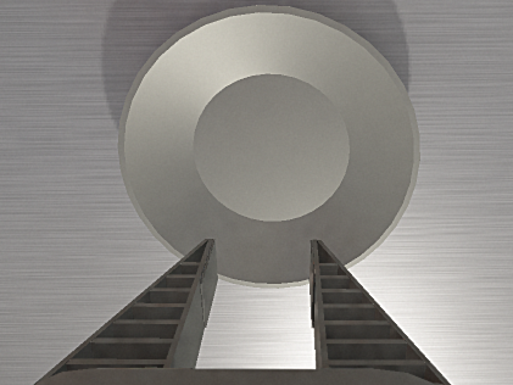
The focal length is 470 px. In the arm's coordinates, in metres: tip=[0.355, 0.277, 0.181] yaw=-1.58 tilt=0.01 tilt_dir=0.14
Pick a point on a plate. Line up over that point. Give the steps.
Plate: pixel (268, 143)
Going straight down, the gripper lands at: (273, 166)
Gap right in the image ~ -0.003 m
Gap up in the image ~ 0.012 m
Image right, in the arm's axes = (cos(yaw), sin(yaw)) = (cos(-1.58), sin(-1.58)) = (-0.009, -1.000)
Image up, in the arm's axes = (-sin(yaw), cos(yaw)) = (1.000, -0.009)
Move = gap right * image right + gap up * image up = -0.003 * (-0.009, -1.000) + 0.012 * (1.000, -0.009) = (0.012, 0.003) m
New position = tip + move = (0.355, 0.277) + (0.012, 0.003) = (0.367, 0.280) m
Length of the move = sqrt(0.012**2 + 0.003**2) = 0.012 m
Lined up already (within 0.02 m)? 0.012 < 0.02, so yes
